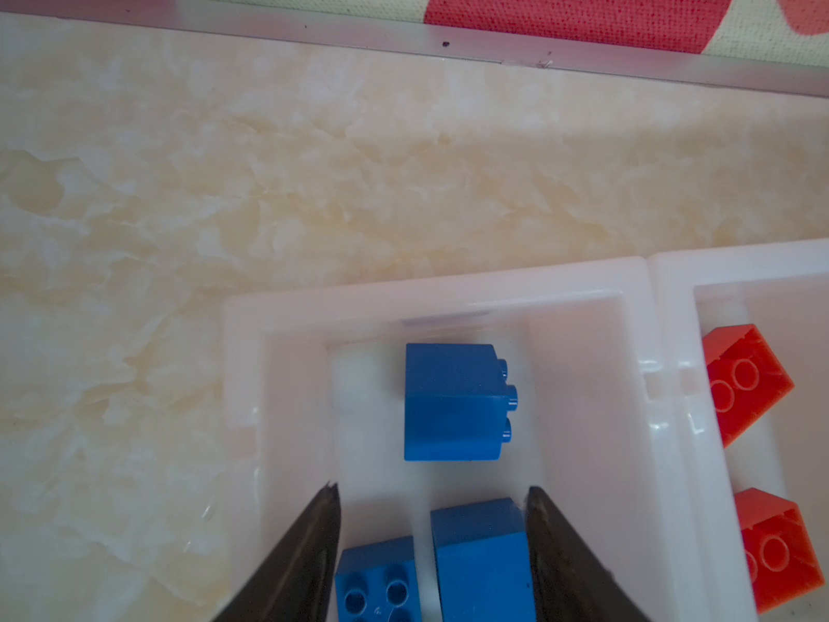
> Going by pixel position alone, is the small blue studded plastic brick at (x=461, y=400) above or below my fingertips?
above
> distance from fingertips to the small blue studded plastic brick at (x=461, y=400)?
29 mm
